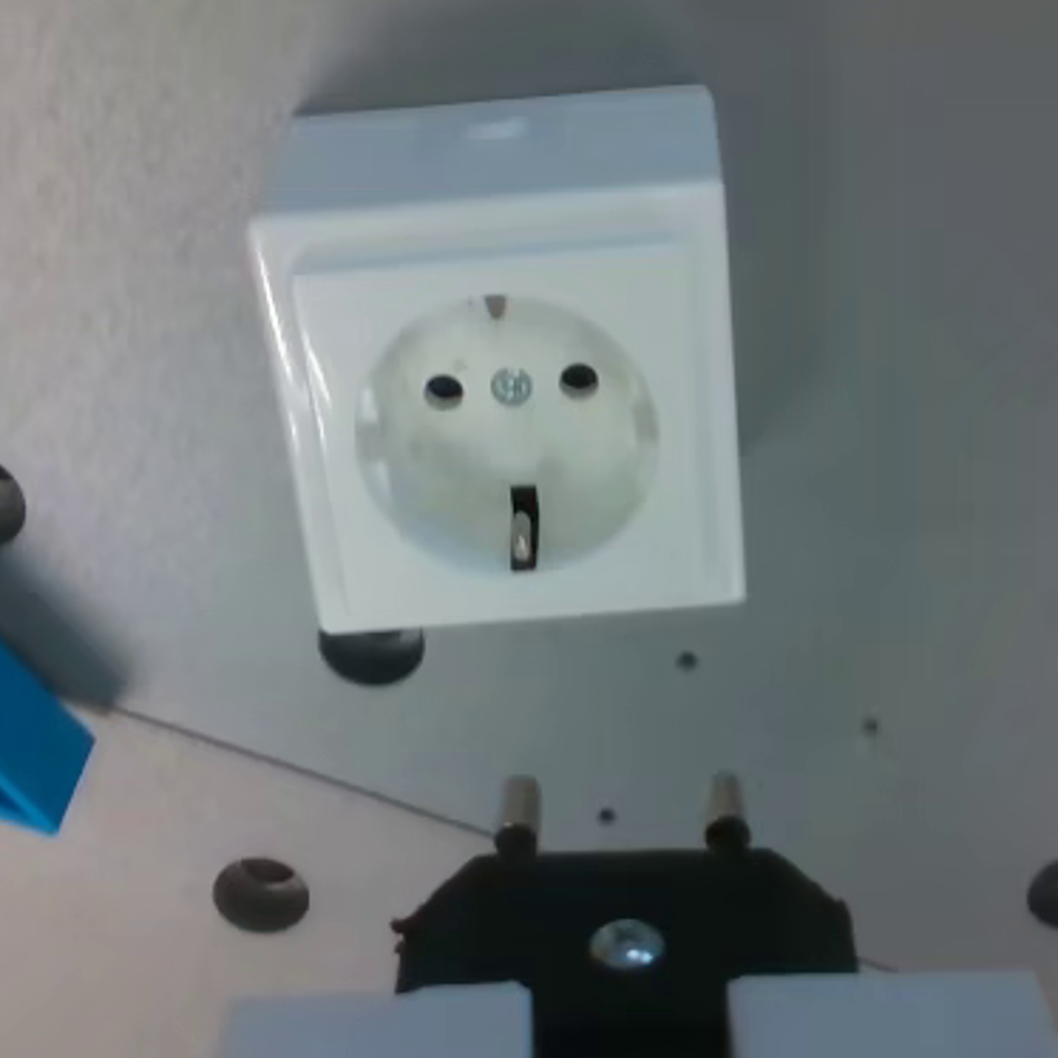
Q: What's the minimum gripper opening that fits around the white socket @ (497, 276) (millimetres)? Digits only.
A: 59
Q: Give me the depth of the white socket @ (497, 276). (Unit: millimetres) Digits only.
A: 218
